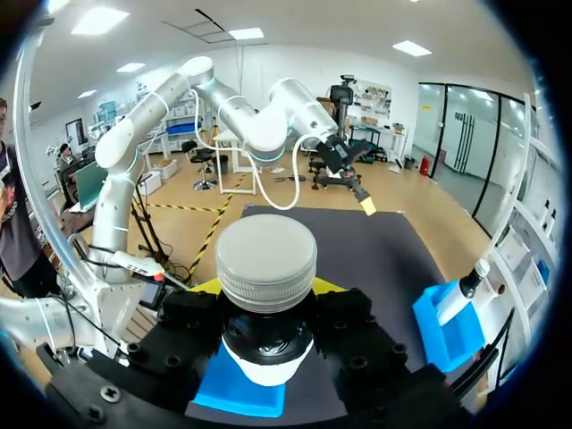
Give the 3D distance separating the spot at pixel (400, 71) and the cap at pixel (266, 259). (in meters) 5.242 m
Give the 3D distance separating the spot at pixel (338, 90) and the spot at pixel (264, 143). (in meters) 2.236 m
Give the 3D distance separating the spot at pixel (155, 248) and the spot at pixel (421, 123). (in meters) 5.643 m
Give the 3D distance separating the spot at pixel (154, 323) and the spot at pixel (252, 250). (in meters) 0.665 m
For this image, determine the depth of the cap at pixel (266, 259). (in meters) 0.075 m
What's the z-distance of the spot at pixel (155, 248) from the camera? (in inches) 55.9 in
